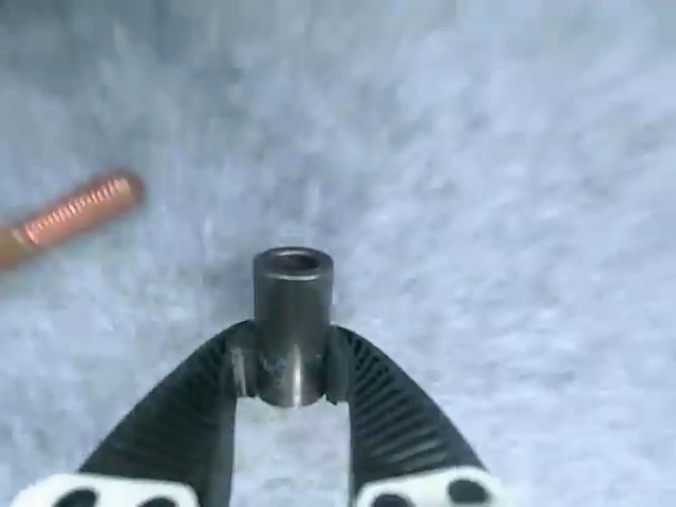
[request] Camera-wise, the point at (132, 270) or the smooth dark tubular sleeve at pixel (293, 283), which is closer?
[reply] It's the smooth dark tubular sleeve at pixel (293, 283).
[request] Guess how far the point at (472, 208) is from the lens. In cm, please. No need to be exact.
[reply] Around 11cm.
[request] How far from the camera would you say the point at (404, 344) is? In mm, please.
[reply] It's 132mm away.
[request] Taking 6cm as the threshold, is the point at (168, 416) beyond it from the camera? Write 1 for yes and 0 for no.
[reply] 1
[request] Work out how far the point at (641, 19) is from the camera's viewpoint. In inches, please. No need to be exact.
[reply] The point at (641, 19) sits about 4in away.
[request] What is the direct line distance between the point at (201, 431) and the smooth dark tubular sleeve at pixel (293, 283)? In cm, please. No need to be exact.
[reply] Roughly 3cm.
